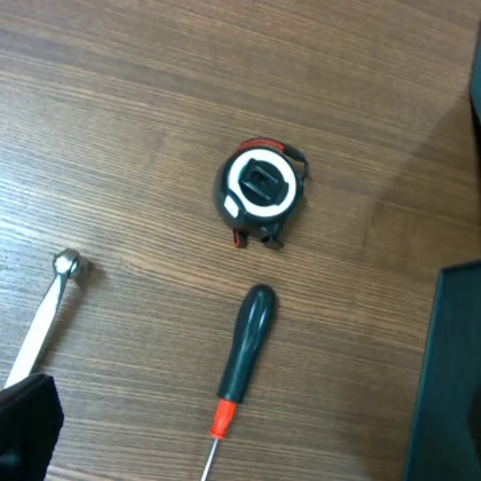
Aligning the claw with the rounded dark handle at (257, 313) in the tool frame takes 0.6 cm left and 9.1 cm down.
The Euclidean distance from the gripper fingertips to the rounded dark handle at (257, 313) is 18.3 cm.
